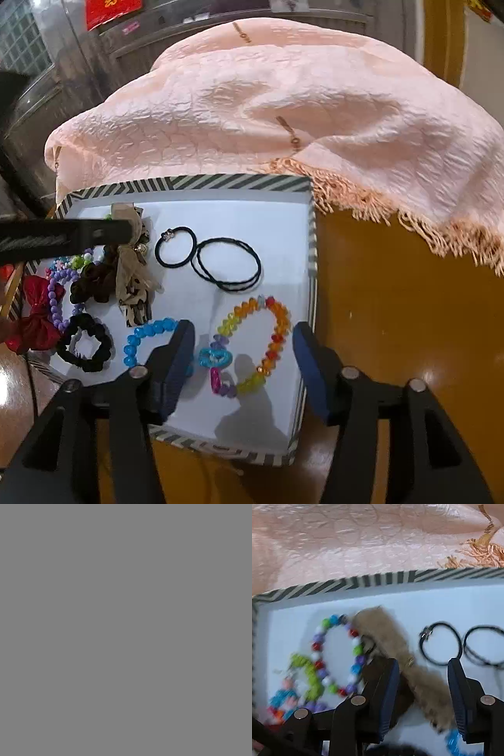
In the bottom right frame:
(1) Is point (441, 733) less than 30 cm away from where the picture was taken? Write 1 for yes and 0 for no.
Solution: 1
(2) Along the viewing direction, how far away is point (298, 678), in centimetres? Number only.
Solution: 18.5
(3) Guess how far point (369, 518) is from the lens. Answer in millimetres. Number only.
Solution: 192
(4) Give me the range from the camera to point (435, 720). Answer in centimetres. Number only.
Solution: 14.9
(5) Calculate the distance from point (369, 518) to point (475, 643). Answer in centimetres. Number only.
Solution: 18.3
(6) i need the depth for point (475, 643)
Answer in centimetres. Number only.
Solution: 18.3
